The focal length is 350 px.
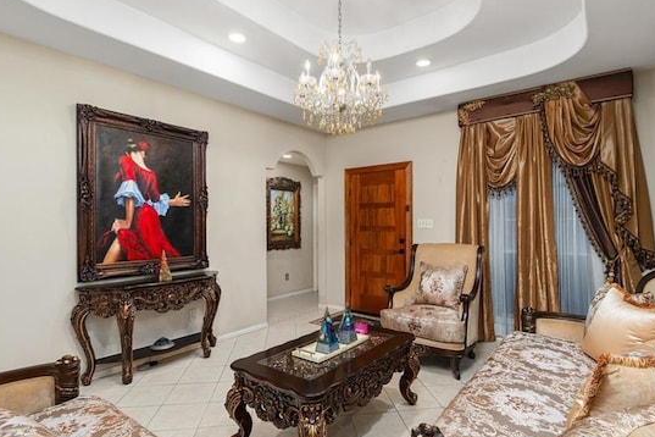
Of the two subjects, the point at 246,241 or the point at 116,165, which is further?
the point at 246,241

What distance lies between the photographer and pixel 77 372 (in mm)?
1790

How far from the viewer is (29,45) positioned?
2836 millimetres

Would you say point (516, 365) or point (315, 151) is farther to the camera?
point (315, 151)

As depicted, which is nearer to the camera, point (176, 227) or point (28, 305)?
point (28, 305)

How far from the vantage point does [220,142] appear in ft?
13.5

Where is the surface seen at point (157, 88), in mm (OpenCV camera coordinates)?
(-1682, -1289, 3606)

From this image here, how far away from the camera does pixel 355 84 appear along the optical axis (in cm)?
270

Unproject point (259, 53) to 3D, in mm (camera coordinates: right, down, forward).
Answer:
(-660, -1604, 3503)

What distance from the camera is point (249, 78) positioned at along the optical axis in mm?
3659

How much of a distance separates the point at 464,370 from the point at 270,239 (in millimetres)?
4105

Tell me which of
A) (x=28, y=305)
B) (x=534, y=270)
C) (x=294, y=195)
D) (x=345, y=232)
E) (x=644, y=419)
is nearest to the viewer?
(x=644, y=419)

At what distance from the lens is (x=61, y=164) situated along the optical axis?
297 centimetres

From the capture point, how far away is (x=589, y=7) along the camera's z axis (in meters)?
2.27

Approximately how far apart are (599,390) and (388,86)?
3.83 m

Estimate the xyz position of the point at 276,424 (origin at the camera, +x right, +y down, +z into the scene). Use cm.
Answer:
(-26, 104, 177)

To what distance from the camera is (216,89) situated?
146 inches

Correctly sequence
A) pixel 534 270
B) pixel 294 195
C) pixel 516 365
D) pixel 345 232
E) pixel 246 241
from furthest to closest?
pixel 294 195
pixel 345 232
pixel 246 241
pixel 534 270
pixel 516 365

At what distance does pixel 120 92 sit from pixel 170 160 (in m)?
0.72

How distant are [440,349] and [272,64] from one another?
3217 millimetres

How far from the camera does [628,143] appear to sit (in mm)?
3127

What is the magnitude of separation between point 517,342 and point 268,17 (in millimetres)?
3182

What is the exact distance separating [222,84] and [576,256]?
3.92 m
